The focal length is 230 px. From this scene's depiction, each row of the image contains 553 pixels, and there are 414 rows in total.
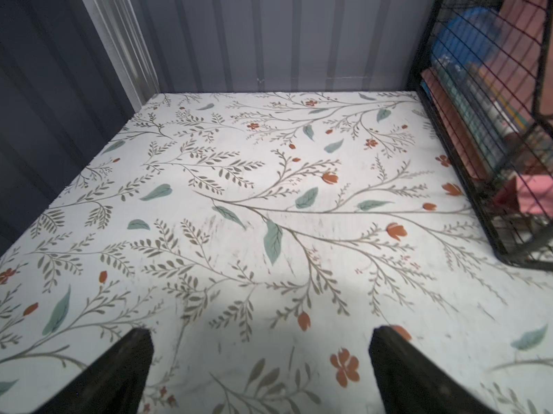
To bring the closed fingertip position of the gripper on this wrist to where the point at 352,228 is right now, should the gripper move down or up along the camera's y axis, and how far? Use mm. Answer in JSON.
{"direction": "up", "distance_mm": 34}

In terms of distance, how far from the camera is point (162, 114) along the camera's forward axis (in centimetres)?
33.5

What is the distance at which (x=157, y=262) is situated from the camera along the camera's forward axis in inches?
7.06

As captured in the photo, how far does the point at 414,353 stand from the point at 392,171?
189 millimetres

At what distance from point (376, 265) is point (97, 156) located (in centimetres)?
32.8

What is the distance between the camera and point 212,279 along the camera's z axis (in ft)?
0.56

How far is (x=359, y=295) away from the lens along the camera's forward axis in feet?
0.54

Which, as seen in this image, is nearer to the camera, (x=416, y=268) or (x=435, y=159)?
(x=416, y=268)

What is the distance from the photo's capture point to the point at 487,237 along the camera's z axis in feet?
0.63

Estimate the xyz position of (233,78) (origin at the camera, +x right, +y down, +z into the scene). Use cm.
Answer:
(-7.6, -21.1, 40.0)

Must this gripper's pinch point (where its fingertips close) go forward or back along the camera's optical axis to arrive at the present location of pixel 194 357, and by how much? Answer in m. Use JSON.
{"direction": "forward", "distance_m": 0.044}

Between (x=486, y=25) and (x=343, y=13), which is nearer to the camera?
(x=486, y=25)

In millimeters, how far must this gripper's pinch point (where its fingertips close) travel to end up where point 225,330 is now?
64

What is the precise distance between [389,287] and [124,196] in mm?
250

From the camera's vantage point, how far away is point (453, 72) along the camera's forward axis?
0.29 meters

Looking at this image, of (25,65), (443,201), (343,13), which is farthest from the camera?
(343,13)

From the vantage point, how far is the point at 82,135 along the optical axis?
30.5 cm

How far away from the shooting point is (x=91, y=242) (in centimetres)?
19.2

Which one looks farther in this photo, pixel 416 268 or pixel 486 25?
pixel 486 25

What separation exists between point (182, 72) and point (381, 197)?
0.39m

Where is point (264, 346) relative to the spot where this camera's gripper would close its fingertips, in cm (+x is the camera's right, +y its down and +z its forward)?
(0.0, 3.0, 4.8)

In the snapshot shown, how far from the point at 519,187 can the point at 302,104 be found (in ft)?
0.78

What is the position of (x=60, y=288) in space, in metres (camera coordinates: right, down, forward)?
(-0.168, 0.059, 0.166)

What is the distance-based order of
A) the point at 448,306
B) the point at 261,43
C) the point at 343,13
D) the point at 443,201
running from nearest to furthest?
the point at 448,306 < the point at 443,201 < the point at 343,13 < the point at 261,43

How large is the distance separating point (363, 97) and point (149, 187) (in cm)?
30.1

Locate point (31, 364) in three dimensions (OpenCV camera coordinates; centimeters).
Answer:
(-15.7, 9.5, 13.5)

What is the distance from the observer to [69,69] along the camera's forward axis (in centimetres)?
28.4
